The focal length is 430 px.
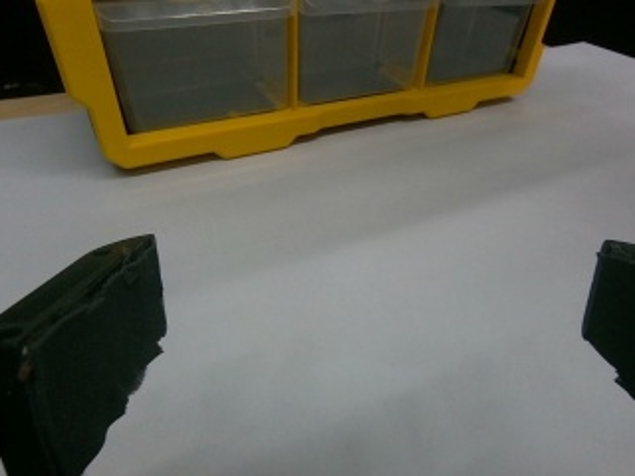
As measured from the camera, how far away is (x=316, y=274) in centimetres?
23.3

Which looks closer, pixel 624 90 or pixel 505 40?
pixel 505 40

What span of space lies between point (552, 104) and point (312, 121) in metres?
0.270

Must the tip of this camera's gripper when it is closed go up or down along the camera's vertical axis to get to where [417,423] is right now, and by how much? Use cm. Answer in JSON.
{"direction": "down", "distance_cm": 6.7}

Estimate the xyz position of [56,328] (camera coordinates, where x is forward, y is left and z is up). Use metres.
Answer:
(0.061, 0.036, -0.013)

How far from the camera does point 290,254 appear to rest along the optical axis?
0.244 m

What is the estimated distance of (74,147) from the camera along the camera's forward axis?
32.1 cm

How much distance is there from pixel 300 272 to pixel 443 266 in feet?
0.265

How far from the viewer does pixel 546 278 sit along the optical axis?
238 millimetres

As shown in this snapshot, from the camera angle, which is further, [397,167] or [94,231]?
[397,167]

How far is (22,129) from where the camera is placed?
337 mm

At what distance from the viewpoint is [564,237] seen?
0.878 ft

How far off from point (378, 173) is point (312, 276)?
118mm

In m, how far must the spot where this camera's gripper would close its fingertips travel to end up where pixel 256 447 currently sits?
0.094

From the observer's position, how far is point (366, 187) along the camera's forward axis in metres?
0.299

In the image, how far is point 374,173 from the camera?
0.314 metres

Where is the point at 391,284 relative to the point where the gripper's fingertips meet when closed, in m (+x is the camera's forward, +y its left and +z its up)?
(0.116, -0.026, -0.017)

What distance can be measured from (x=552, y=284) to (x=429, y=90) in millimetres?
215

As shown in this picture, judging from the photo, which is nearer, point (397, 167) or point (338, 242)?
point (338, 242)

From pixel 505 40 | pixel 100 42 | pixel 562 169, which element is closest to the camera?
pixel 100 42

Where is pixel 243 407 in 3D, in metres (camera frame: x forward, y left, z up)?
(0.174, 0.030, -0.068)

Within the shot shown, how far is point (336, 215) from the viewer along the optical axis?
273 millimetres

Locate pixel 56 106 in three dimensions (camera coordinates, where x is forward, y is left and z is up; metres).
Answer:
(0.405, 0.241, 0.122)

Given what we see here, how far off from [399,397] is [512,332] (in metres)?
0.071

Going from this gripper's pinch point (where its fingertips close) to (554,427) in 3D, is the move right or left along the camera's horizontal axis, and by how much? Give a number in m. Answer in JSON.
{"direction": "right", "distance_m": 0.084}

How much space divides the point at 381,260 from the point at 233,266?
3.24 inches

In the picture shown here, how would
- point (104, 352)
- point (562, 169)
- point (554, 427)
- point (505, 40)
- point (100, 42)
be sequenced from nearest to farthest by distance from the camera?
1. point (104, 352)
2. point (554, 427)
3. point (100, 42)
4. point (562, 169)
5. point (505, 40)
